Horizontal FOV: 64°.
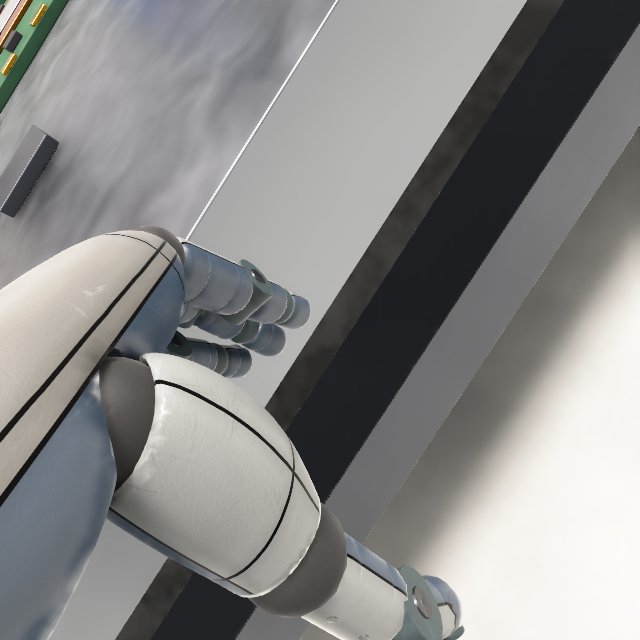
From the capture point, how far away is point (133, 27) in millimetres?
518

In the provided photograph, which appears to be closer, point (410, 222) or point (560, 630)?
point (560, 630)

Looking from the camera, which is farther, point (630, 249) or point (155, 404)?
point (630, 249)

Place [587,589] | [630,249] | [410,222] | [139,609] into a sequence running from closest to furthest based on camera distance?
[587,589] → [630,249] → [410,222] → [139,609]

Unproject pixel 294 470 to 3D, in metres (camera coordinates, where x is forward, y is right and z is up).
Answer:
(0.093, -0.005, -0.027)

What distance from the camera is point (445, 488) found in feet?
3.363

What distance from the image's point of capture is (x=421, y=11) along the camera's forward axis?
32.9 cm

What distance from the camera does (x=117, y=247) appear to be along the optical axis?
106 millimetres

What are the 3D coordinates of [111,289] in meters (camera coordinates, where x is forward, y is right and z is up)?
(0.092, -0.037, 0.005)

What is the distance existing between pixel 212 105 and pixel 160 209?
3.07 inches

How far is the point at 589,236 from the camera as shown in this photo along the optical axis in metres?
1.032

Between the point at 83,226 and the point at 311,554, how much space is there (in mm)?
379

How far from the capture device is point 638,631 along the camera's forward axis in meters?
0.768

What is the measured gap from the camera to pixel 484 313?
677 millimetres

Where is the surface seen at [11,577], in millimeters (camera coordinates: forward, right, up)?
(55, -33, -27)

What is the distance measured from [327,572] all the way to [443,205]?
25.70 inches

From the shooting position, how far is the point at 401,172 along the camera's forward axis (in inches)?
14.82

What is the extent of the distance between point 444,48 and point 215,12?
0.589ft

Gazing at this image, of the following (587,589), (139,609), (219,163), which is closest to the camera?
(219,163)

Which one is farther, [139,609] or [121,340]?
[139,609]

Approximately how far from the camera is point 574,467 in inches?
35.39

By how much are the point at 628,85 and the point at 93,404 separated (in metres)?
0.783

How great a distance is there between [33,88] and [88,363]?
78.6 centimetres
